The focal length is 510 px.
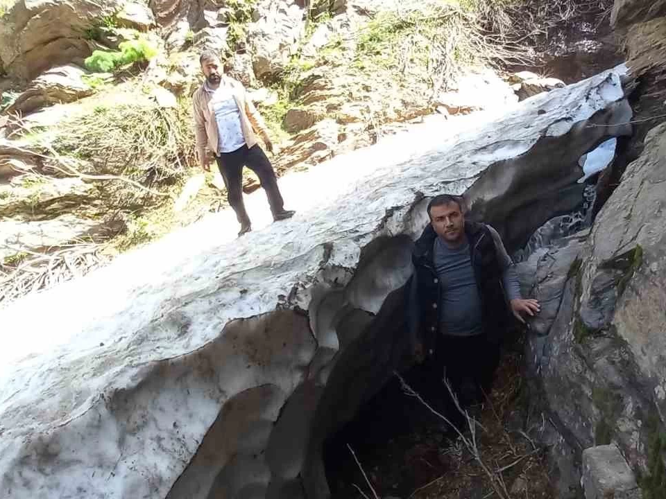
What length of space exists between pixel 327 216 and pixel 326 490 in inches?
71.9

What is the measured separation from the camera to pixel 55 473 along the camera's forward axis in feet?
6.41

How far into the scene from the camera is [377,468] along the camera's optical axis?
12.6 feet

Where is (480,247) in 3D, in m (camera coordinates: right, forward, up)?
(0.89, 3.04, 0.01)

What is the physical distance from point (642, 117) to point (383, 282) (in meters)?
2.46

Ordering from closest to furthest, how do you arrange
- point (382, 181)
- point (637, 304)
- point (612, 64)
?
point (637, 304) → point (382, 181) → point (612, 64)

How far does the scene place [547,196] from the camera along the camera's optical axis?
4.21 metres

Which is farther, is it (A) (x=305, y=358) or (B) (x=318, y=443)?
(B) (x=318, y=443)

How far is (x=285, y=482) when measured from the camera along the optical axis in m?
2.85

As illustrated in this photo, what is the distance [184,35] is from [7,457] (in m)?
7.94

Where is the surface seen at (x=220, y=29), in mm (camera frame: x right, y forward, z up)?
(-1830, 8443, 3593)

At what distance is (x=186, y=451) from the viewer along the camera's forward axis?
2134mm

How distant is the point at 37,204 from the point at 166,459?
20.8 feet

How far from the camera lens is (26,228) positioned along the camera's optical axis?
23.4 feet

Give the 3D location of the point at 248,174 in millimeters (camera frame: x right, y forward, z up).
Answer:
(-1169, 7145, 1032)

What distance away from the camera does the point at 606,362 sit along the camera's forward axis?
7.67 feet

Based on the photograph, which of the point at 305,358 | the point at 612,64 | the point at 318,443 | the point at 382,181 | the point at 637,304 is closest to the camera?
the point at 637,304

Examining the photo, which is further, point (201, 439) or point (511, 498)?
point (511, 498)

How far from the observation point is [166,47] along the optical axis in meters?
8.47

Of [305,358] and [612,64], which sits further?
[612,64]

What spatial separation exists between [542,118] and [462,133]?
108 centimetres

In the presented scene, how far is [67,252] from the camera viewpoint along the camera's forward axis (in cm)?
706

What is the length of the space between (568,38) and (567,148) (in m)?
4.75
